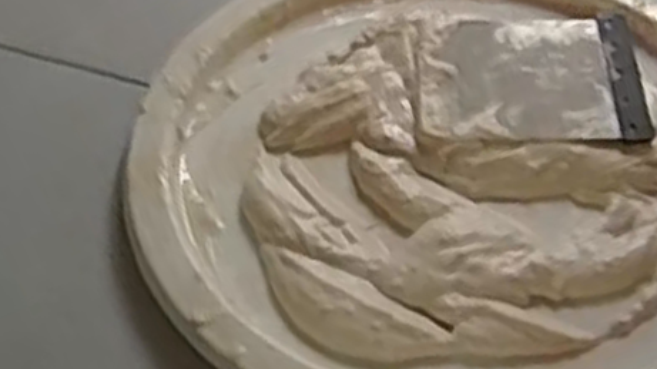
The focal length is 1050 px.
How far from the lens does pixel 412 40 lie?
52.1 centimetres

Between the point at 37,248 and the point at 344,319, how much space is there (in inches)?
5.61

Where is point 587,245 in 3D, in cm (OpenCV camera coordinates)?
(11.1, 2.6, 44.7)

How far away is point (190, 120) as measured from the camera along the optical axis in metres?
0.498

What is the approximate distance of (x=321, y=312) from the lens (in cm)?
41.9

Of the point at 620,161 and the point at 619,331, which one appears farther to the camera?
the point at 620,161

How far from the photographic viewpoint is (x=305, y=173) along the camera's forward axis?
0.476 m

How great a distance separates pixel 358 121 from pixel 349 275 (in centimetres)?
9.1

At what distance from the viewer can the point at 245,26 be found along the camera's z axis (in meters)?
0.534

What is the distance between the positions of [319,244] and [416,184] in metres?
0.056

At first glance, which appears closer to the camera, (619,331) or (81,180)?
(619,331)

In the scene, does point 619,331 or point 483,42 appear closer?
point 619,331

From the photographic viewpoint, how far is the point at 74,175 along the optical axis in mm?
486

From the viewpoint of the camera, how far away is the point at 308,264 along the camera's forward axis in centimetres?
43.2

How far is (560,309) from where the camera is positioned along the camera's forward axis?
43.0cm

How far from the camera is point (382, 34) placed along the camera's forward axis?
531 millimetres

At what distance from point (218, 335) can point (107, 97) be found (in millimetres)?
165

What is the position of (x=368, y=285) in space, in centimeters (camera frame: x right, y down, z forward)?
(1.6, 4.1, 42.7)

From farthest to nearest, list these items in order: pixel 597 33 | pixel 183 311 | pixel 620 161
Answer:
pixel 597 33
pixel 620 161
pixel 183 311

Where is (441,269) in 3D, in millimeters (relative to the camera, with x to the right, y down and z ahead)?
(46, 35, 432)

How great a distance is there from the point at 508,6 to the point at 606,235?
0.155 m

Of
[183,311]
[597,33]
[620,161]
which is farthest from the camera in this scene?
[597,33]

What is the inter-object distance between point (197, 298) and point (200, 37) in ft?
0.500
